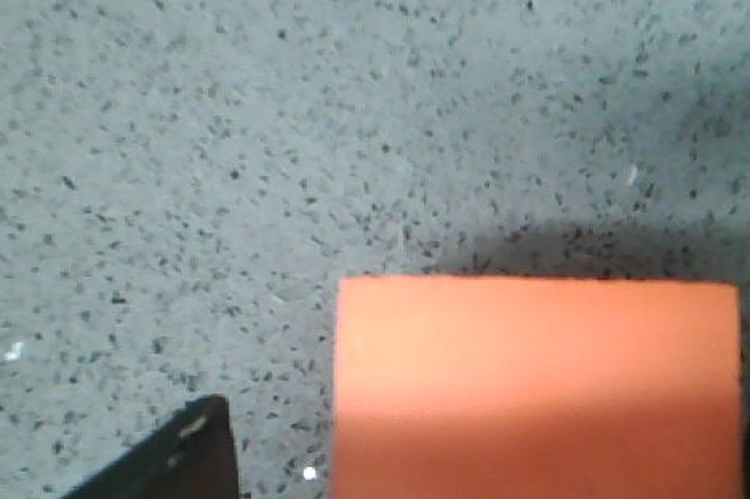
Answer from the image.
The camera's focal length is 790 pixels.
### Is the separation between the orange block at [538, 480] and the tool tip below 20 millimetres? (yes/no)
Yes.

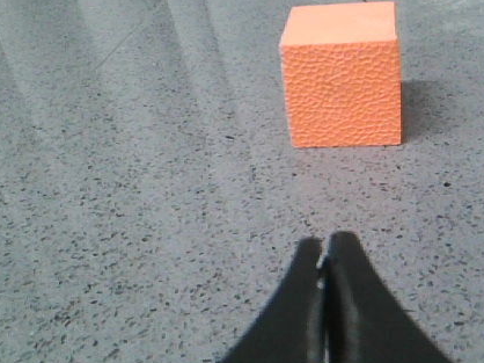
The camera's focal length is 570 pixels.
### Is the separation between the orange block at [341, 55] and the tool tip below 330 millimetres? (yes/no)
Yes.

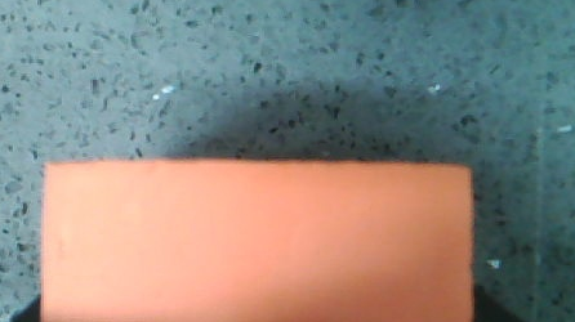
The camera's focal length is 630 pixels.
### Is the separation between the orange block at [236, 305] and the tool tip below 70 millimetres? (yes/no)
Yes.

